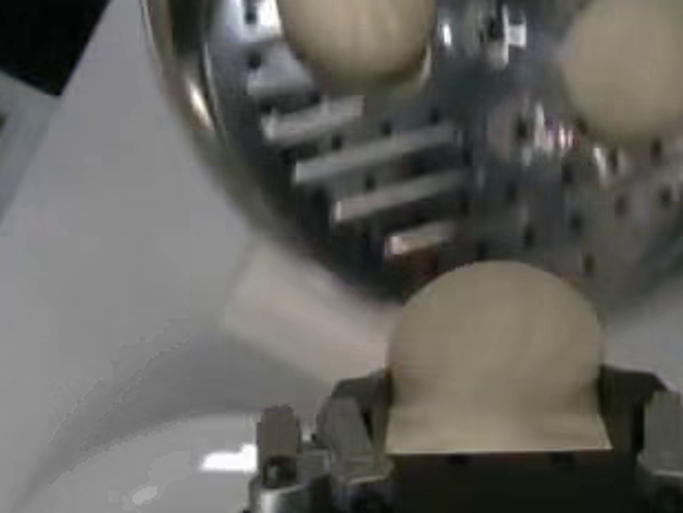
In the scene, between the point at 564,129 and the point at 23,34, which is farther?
the point at 23,34

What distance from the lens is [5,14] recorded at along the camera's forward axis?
95.4 centimetres

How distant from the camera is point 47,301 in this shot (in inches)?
20.41

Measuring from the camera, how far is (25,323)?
1.700ft

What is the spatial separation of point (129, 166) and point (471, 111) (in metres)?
0.264

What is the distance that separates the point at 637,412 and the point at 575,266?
14.2cm

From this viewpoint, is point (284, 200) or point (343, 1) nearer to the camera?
point (343, 1)

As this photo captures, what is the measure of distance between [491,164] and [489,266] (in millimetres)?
125

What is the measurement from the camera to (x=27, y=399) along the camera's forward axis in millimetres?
514

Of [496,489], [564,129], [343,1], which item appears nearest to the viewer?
[496,489]

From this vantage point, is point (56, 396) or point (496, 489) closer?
point (496, 489)

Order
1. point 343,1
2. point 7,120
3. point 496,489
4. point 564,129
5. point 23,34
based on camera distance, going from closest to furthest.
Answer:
point 496,489 < point 343,1 < point 564,129 < point 23,34 < point 7,120

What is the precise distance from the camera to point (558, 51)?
0.346m

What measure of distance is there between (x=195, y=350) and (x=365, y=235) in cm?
19.9

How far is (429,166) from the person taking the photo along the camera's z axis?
1.157 feet

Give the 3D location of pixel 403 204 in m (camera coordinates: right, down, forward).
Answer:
(0.030, -0.025, 0.353)

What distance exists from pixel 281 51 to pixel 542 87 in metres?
0.127

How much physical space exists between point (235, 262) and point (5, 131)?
27.90 inches

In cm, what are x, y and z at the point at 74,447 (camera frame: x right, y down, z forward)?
(-16.6, 12.1, 50.9)

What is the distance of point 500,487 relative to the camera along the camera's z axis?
15.2 cm

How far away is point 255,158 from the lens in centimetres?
35.2

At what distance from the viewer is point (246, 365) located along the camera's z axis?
0.505m

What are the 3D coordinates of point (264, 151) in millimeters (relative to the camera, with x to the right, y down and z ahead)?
(-35, -50, 356)
